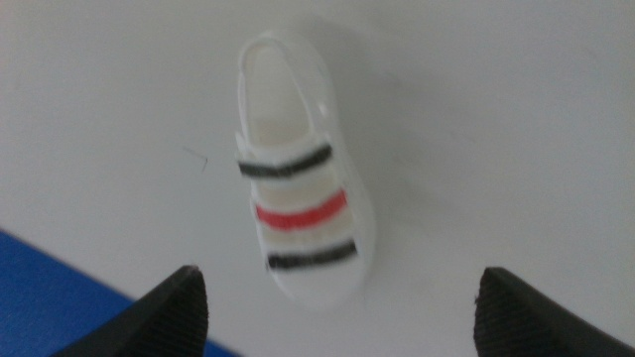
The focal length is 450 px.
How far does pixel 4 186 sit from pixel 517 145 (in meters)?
0.267

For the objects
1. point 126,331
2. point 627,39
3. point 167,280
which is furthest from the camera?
point 627,39

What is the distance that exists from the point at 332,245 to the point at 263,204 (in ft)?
0.123

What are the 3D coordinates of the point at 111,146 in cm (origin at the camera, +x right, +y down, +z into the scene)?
(-10.9, -1.7, 24.0)

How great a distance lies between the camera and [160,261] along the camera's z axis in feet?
0.793

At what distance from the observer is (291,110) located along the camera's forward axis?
0.225 meters

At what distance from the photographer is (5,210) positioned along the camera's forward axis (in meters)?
0.247

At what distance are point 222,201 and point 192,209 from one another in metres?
0.017

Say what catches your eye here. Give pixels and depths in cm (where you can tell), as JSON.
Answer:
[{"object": "mat", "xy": [60, 297], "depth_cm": 25.1}, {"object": "shoe", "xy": [296, 214]}]

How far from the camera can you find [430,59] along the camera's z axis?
0.215 meters

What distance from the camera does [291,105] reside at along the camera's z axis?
22.4 cm

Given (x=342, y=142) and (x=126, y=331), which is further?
(x=342, y=142)

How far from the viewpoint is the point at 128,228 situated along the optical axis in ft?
0.795

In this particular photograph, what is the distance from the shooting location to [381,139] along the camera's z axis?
22.0cm

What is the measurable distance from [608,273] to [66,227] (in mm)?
277

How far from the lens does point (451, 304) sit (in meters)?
0.222

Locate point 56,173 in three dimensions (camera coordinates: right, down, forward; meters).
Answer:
(-0.140, -0.002, 0.242)

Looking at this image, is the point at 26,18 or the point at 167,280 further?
the point at 26,18
